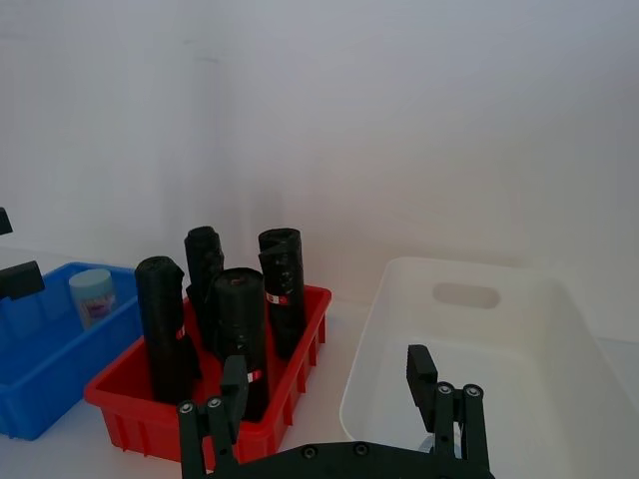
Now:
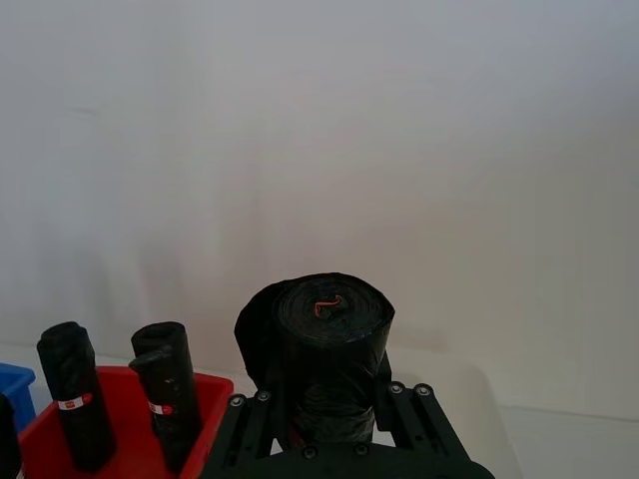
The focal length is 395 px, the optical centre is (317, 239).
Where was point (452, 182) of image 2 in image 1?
[537, 116]
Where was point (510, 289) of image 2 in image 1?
[588, 221]
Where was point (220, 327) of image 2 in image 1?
[312, 255]
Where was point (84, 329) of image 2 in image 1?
[217, 234]
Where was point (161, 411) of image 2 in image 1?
[277, 301]
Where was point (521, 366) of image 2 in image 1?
[595, 298]
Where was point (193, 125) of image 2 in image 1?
[303, 71]
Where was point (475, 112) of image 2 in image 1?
[563, 48]
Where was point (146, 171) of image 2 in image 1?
[259, 113]
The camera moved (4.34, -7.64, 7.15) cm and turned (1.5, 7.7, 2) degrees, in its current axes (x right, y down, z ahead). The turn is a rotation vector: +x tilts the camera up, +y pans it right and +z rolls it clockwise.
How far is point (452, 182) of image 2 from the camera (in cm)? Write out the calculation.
In image 1: (537, 116)
Lens distortion: small
Without the rotation = (537, 116) rotated by (-1.5, -7.7, -2) degrees = (467, 128)
Shift in y = 128 − 182 = -54 px
Pixels from centre = 128 − 239 = -111 px
Depth = (focal length × move down − pixels from centre × move ahead) ÷ shift = (395 × (-7.64) − (-111) × 7.15) ÷ (-54) = (-3017.8 − (-793.65)) ÷ (-54) = -2224.15 ÷ (-54) = 41.2 cm
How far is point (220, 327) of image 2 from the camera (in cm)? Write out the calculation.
In image 1: (312, 255)
Lens distortion: small
Without the rotation = (312, 255) rotated by (-1.5, -7.7, -2) degrees = (259, 267)
Shift in y = 267 − 327 = -60 px
Pixels from centre = 267 − 239 = 28 px
Depth = (focal length × move down − pixels from centre × move ahead) ÷ shift = (395 × (-7.64) − 28 × 7.15) ÷ (-60) = (-3017.8 − 200.2) ÷ (-60) = -3218 ÷ (-60) = 53.6 cm
